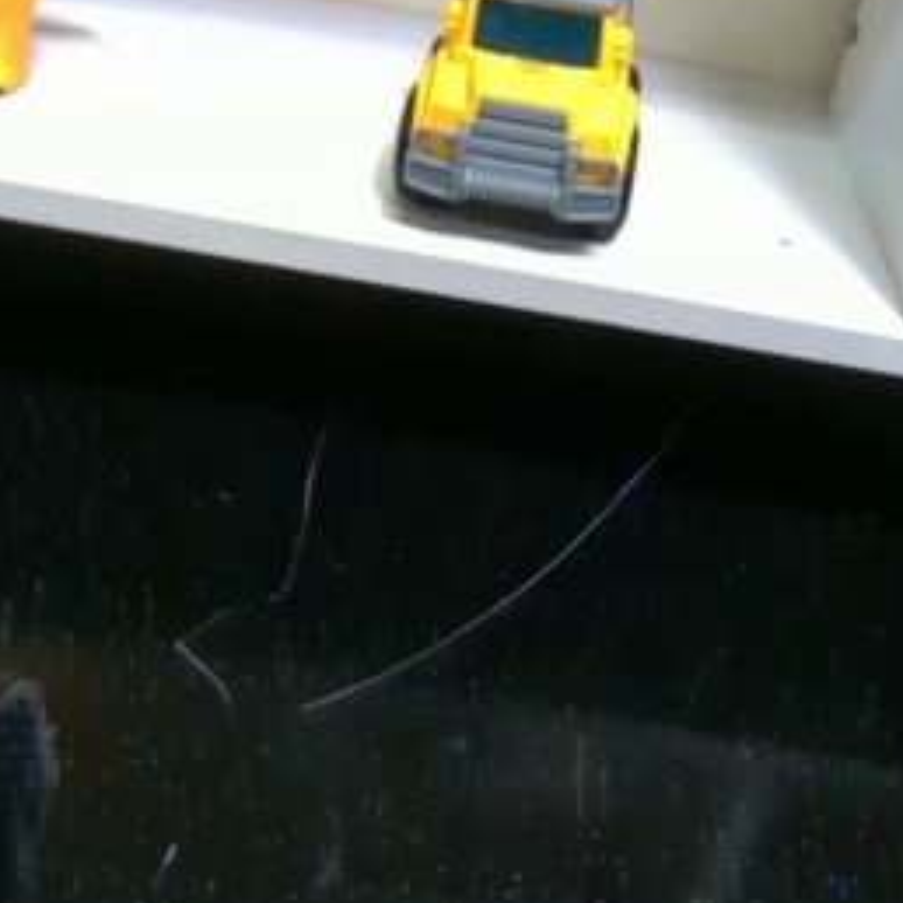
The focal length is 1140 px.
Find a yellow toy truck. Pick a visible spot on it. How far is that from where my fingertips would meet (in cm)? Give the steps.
Where the fingertips would meet: pixel (527, 832), depth ≈ 9.6 cm
Yellow toy truck: pixel (523, 134), depth ≈ 28.1 cm
Ahead = object depth - fingertip depth = 28.1 - 9.6 = 18.5 cm
Right of the fingertips ≈ -0.1 cm
Down from the fingertips ≈ -10.5 cm
Total distance = √(ahead² + right² + down²) = √(18.5² + (-0.1)² + (-10.5)²) = 21.3 cm
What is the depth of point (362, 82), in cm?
38.2
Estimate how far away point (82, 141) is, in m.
0.319
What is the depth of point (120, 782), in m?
0.259
